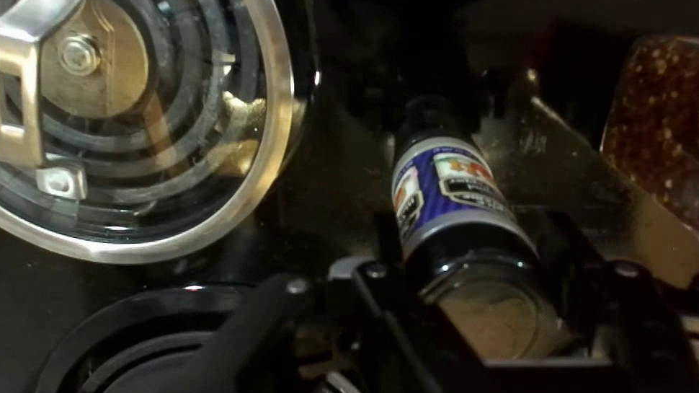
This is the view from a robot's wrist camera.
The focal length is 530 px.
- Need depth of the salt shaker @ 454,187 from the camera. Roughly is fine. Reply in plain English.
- The distance between the lens and the salt shaker @ 454,187 is 0.17 meters.
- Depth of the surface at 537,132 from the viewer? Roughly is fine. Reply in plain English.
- The estimated depth of the surface at 537,132 from the camera is 0.24 meters.
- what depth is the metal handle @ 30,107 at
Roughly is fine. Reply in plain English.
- The distance from the camera to the metal handle @ 30,107 is 0.19 meters.
